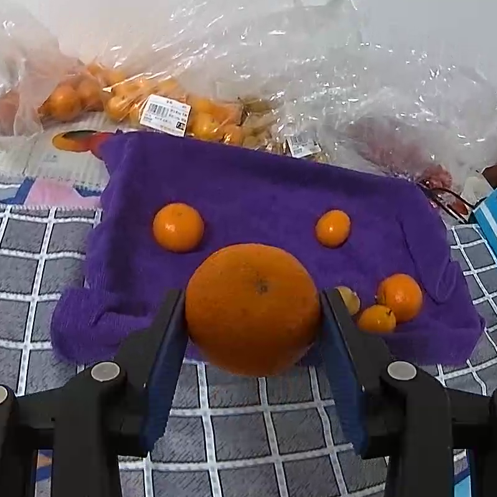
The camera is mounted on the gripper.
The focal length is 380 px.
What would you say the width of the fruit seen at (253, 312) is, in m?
0.038 m

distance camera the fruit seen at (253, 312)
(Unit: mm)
100 mm

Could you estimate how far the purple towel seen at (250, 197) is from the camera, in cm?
38.4 cm

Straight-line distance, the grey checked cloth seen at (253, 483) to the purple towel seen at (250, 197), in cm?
26.3 cm

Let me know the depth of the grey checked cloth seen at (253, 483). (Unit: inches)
7.6 in

